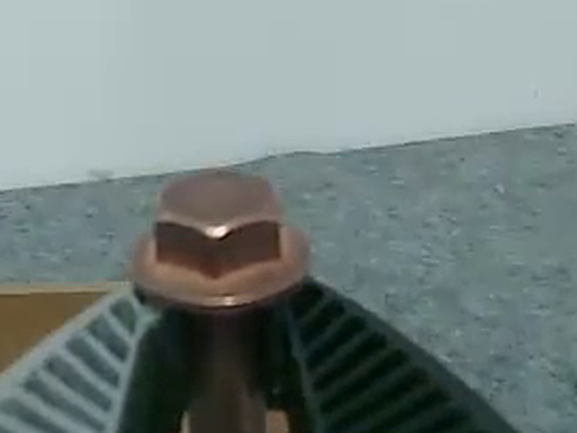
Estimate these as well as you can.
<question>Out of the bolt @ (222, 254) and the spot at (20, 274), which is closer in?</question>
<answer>the bolt @ (222, 254)</answer>
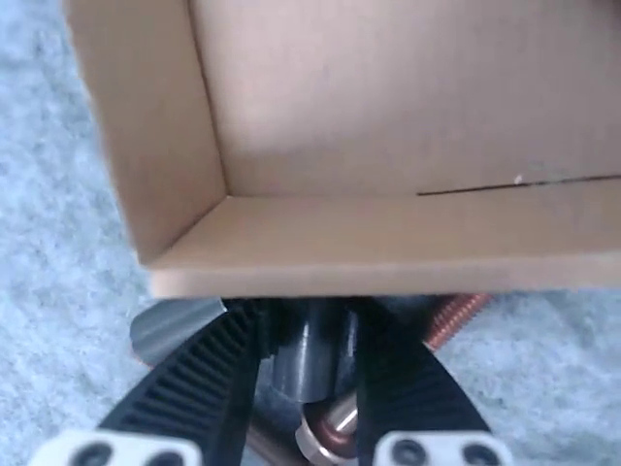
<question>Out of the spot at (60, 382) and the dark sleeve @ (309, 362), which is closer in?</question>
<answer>the dark sleeve @ (309, 362)</answer>
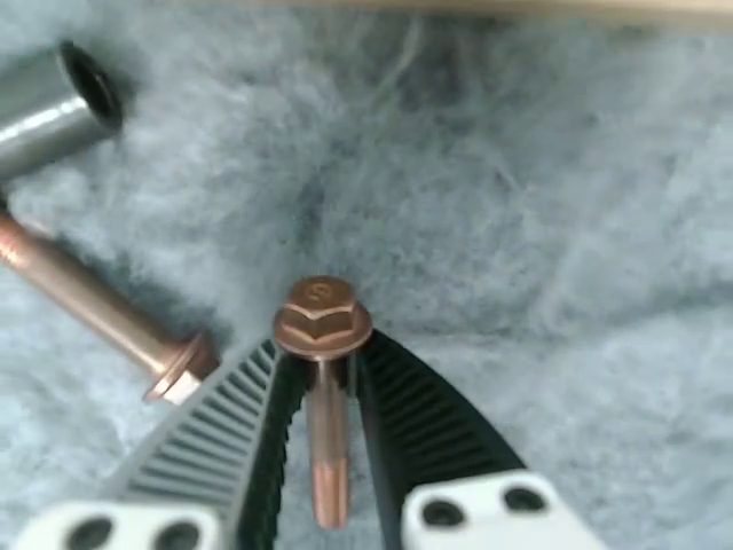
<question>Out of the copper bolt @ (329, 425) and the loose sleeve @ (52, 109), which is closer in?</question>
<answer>the loose sleeve</answer>
